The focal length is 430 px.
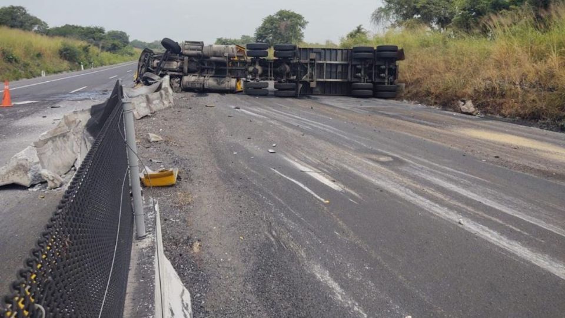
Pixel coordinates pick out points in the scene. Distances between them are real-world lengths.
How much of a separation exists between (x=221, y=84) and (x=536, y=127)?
1210 centimetres

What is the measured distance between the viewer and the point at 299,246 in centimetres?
469

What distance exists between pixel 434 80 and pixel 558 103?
5.59m

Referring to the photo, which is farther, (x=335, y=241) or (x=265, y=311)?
(x=335, y=241)

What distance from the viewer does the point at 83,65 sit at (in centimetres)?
5028

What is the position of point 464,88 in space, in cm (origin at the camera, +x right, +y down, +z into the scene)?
(651, -251, 1543)

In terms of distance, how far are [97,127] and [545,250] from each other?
527 centimetres

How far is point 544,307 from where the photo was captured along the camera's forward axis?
3605mm

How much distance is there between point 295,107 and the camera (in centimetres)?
1531

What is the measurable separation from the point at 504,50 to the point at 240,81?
1056cm

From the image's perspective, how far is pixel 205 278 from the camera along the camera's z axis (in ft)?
13.1

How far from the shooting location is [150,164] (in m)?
7.62

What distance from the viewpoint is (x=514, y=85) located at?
45.5 ft

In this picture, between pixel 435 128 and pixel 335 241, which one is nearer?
pixel 335 241

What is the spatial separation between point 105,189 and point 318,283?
2176 mm

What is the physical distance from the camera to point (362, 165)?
25.9ft

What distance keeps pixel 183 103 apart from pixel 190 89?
142 inches

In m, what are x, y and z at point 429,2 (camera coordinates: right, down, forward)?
(9.83, -10.46, 28.89)

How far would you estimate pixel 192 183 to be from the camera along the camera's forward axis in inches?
265

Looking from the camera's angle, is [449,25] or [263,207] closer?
[263,207]

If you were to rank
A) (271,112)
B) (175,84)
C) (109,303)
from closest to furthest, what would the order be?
(109,303) < (271,112) < (175,84)

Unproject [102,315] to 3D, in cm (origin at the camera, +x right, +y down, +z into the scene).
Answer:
(-82, 71, 196)

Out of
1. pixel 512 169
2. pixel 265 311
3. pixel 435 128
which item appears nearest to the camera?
pixel 265 311
